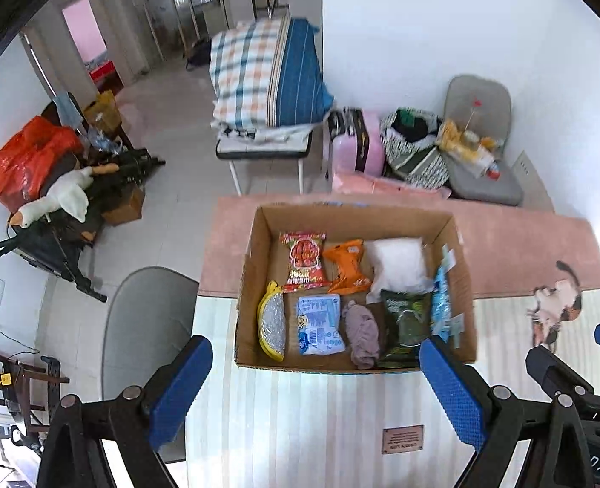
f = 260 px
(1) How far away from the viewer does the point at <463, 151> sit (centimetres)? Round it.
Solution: 92 cm
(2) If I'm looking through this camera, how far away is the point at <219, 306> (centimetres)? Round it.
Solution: 46 cm
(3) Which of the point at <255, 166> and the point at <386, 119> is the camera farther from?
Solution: the point at <255, 166>
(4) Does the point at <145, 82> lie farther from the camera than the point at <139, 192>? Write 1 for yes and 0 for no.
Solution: 1
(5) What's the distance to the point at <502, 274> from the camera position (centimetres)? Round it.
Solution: 44 cm
